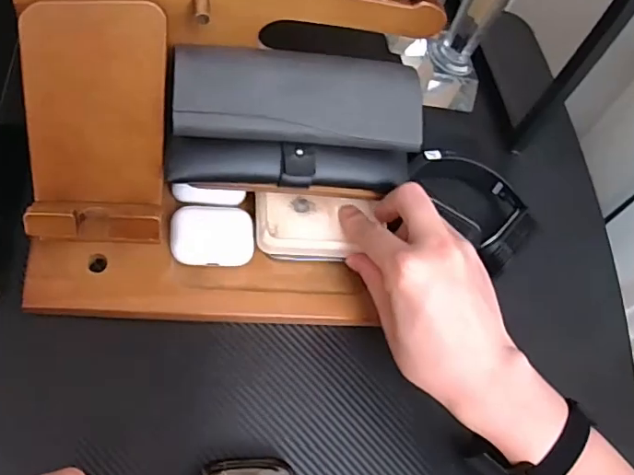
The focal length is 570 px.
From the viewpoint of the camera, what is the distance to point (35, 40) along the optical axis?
29.5 cm

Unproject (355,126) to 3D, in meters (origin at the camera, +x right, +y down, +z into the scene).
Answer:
(0.026, -0.070, 0.356)

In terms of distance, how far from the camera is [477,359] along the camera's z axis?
330mm

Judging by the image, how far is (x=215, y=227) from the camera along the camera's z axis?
15.71 inches

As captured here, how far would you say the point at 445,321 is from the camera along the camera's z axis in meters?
0.33

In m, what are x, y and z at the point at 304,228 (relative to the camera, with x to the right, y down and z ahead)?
(-0.008, -0.006, 0.400)

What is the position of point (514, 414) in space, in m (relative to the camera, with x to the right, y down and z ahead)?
(0.127, 0.103, 0.325)

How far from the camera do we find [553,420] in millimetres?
326

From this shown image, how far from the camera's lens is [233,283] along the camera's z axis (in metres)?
0.41

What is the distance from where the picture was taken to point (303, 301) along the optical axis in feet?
1.38

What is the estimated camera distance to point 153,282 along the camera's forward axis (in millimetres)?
388

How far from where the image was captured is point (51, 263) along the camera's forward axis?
373mm
